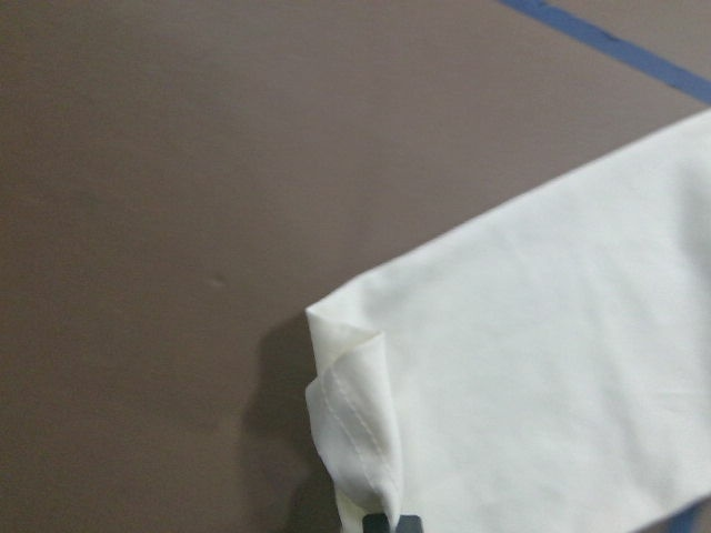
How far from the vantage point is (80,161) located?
19.8 cm

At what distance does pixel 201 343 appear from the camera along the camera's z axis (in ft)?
0.621

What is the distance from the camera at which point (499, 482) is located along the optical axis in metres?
0.185

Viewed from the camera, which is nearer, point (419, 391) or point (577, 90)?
point (419, 391)

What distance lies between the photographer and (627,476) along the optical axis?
18.7 centimetres

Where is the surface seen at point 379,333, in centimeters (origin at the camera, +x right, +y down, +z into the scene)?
(0.8, 2.2, 18.0)

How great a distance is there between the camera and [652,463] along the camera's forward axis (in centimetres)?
18.9

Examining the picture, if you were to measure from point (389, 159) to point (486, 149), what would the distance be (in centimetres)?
3.9

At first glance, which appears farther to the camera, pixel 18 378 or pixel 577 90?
pixel 577 90

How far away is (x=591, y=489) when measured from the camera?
0.186 m

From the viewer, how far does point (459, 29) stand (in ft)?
0.700

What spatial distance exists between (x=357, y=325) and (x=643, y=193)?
4.95 inches

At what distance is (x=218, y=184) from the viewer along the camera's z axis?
0.199 metres

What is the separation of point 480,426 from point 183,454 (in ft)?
0.350

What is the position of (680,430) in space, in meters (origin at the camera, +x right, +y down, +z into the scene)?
(0.120, 0.060, 0.191)

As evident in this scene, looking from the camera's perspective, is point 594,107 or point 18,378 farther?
point 594,107

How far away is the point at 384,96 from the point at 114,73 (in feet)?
0.353

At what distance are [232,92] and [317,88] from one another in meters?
0.034

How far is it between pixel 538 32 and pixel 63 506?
0.256 metres

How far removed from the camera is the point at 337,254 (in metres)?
0.196

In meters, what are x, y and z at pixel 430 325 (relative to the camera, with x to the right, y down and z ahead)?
(0.028, 0.021, 0.194)
